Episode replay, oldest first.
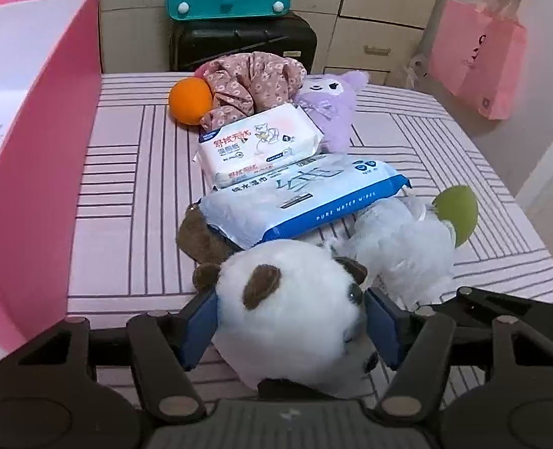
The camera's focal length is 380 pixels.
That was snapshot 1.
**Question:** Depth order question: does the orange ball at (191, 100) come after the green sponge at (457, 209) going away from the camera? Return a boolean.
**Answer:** true

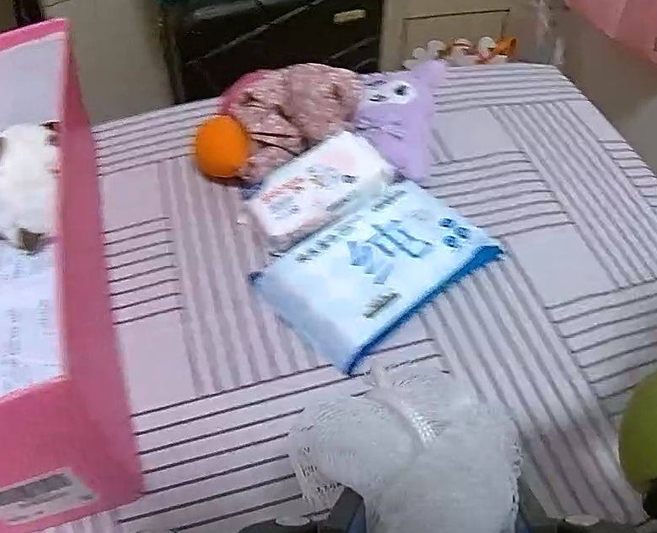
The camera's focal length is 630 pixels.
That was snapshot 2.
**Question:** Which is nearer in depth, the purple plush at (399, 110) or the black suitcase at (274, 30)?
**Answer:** the purple plush

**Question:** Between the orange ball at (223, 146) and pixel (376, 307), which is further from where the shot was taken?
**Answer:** the orange ball at (223, 146)

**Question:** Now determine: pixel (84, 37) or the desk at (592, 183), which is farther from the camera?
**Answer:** pixel (84, 37)

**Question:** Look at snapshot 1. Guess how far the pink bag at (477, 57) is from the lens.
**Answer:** 0.836 m

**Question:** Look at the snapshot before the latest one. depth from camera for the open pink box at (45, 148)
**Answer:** 0.165 m

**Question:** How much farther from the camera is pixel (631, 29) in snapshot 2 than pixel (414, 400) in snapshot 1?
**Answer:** 0.895 m

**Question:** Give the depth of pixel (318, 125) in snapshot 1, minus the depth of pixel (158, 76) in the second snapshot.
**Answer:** -0.870 m

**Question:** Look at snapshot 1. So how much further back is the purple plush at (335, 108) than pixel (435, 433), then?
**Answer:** 0.260 m

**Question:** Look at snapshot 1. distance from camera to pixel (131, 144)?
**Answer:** 0.286 m

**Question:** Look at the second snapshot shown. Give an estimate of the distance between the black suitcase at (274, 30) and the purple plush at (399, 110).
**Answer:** 0.604 m

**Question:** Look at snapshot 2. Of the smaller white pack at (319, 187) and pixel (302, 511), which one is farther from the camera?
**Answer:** the smaller white pack at (319, 187)

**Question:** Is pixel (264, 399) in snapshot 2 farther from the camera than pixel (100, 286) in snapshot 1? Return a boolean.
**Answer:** true

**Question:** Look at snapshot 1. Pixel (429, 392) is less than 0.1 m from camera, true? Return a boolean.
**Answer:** true

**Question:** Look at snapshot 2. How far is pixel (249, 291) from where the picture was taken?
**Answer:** 0.355 m

